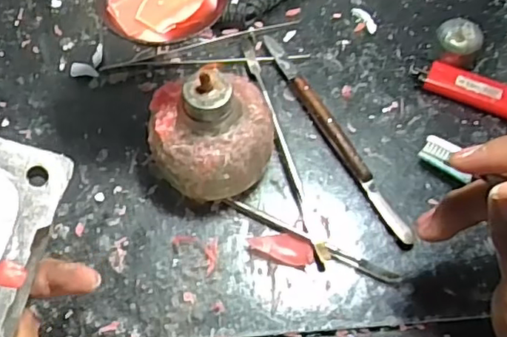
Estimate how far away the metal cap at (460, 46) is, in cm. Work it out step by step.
Endpoints: (460, 18), (460, 67)
True span ≈ 3.5 cm
Apparent span = 67 - 18 = 49 px
Focal length ≈ 580 px
Distance from the camera = focal length * true span / apparent span = 580 * 3.5 / 49 = 41.4 cm
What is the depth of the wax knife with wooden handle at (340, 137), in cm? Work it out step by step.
Endpoints: (264, 36), (411, 246)
True span ≈ 17.0 cm
Apparent span = sqrt((411 - 264)^2 + (246 - 36)^2) = 256 px
Distance from the camera = focal length * true span / apparent span = 580 * 17.0 / 256 = 38.5 cm
